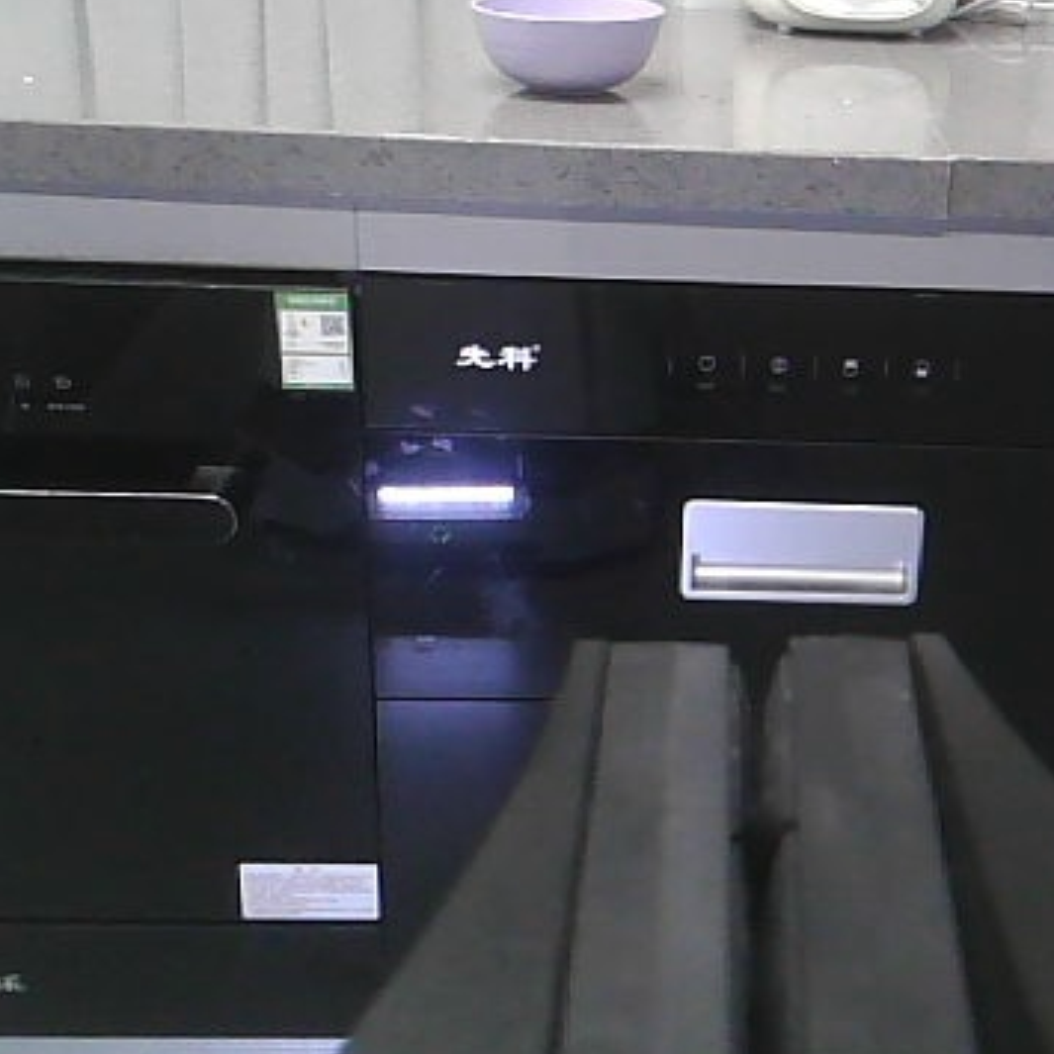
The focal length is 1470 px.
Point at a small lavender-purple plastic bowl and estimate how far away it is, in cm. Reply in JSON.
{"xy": [574, 46], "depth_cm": 97.9}
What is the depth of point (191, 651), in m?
1.007
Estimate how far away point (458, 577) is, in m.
1.002
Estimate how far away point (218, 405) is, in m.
0.945
